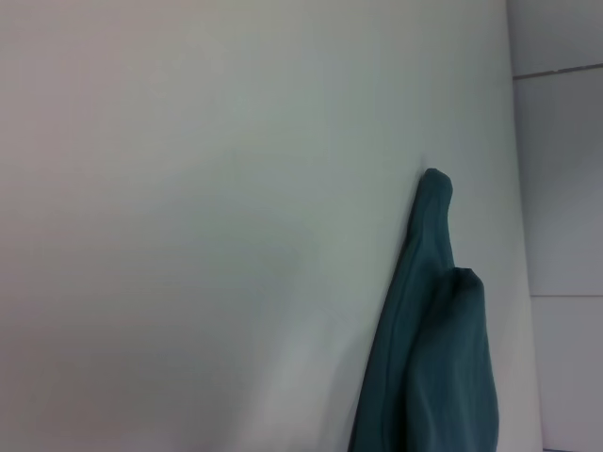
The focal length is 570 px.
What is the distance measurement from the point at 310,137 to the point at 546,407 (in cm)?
111.2

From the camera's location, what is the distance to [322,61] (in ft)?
0.680

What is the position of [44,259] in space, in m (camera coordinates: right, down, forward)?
(-0.041, 0.005, 0.094)

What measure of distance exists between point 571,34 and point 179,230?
0.874 m

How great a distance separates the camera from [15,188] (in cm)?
9.0

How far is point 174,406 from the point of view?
0.122m

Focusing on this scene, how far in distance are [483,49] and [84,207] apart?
0.610 m

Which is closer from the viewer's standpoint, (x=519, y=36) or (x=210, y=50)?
(x=210, y=50)

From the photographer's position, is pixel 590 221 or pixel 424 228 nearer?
pixel 424 228

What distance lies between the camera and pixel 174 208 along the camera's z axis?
0.126 m

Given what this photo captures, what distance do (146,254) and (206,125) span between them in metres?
0.038

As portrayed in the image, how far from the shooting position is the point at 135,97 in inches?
4.55

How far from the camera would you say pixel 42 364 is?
93 millimetres

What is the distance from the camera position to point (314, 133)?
0.197 metres

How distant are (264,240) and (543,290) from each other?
96.4 centimetres

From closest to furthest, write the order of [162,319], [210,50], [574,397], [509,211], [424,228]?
[162,319]
[210,50]
[424,228]
[509,211]
[574,397]

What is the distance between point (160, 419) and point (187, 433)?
1.1 centimetres

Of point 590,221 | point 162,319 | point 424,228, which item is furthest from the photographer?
point 590,221

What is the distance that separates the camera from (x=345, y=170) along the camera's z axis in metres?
0.224

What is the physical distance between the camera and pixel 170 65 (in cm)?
12.6

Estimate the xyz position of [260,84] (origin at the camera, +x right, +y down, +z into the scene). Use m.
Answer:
(-0.010, -0.042, 0.164)

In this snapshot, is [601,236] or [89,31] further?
[601,236]

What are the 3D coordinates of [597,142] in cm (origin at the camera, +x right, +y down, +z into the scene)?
(45.7, -13.2, 87.6)
